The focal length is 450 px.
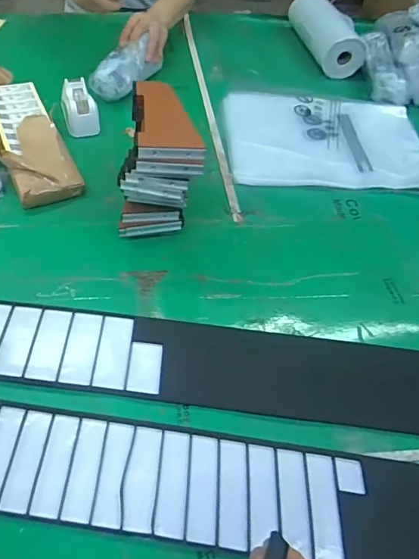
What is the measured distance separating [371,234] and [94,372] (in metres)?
0.468

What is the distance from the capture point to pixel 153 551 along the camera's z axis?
1.401 feet

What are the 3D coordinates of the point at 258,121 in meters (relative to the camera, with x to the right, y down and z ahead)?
(0.091, -0.302, 0.844)

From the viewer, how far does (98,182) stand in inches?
27.14

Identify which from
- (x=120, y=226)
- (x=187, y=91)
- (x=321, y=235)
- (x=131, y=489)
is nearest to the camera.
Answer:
(x=131, y=489)

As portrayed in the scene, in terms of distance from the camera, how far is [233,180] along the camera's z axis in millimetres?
743

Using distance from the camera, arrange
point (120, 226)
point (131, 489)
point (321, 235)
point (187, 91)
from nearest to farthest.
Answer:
point (131, 489) → point (120, 226) → point (321, 235) → point (187, 91)

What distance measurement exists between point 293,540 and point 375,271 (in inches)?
14.30

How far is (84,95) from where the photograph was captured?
2.405ft

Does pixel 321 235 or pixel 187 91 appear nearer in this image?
pixel 321 235

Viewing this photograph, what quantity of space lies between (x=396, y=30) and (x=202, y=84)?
0.423 m

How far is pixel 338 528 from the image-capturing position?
0.469 metres

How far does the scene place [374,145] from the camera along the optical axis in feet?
2.710

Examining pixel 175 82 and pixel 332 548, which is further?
pixel 175 82

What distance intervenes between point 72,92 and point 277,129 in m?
0.384

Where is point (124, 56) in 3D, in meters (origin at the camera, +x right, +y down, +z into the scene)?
(-0.164, -0.434, 0.814)

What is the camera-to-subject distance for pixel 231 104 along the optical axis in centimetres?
87.2

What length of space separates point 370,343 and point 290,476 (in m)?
0.196

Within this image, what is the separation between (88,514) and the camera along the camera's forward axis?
1.417 ft

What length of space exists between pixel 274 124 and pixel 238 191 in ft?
0.676

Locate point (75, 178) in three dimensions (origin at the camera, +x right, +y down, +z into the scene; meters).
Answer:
(-0.207, -0.157, 0.661)

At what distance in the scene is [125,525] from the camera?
0.434m

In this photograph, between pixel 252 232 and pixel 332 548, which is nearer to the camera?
pixel 332 548
